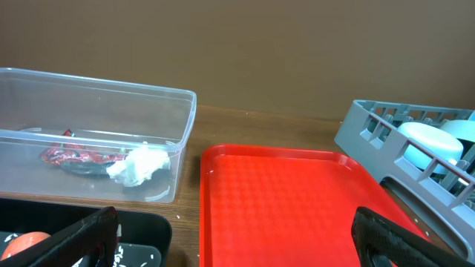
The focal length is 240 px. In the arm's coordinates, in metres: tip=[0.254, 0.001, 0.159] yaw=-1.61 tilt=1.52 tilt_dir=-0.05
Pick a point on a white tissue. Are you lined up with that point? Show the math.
White tissue: at (130, 170)
Spot straight below the gripper: below the picture
Error right in the picture ~ -0.103 m
Error up in the picture ~ 0.151 m
Picture right, in the arm's axes = (cos(yaw), sin(yaw)) = (cos(-1.61), sin(-1.61)) = (-0.039, -0.999)
Picture up, in the arm's axes = (-sin(yaw), cos(yaw)) = (0.999, -0.039)
Move = error right * picture right + error up * picture up = -0.103 * (-0.039, -0.999) + 0.151 * (0.999, -0.039) = (0.155, 0.097) m
New position = tip + move = (0.254, 0.001) + (0.155, 0.097) = (0.409, 0.098) m
Length of the move = sqrt(0.155**2 + 0.097**2) = 0.183 m
Lined up (within 0.02 m)? 0.183 >= 0.02, so no
